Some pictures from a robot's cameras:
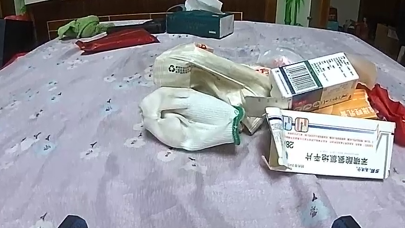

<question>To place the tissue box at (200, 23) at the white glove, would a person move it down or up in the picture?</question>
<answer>down</answer>
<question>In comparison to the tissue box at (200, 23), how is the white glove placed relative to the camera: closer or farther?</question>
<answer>closer</answer>
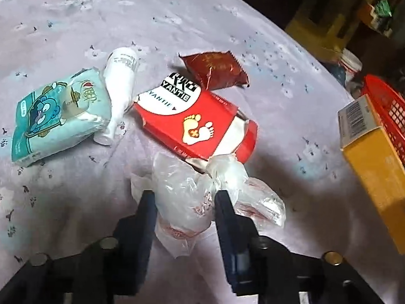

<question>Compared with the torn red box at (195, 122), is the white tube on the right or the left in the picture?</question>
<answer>left</answer>
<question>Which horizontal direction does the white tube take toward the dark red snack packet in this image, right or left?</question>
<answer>right</answer>
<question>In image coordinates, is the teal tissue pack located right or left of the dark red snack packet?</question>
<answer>left</answer>
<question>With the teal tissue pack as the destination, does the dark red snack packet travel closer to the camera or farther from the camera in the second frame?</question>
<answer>closer</answer>
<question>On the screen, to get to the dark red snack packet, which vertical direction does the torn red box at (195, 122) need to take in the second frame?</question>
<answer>up</answer>
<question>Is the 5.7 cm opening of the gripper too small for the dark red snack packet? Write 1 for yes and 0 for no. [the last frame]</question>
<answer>0</answer>
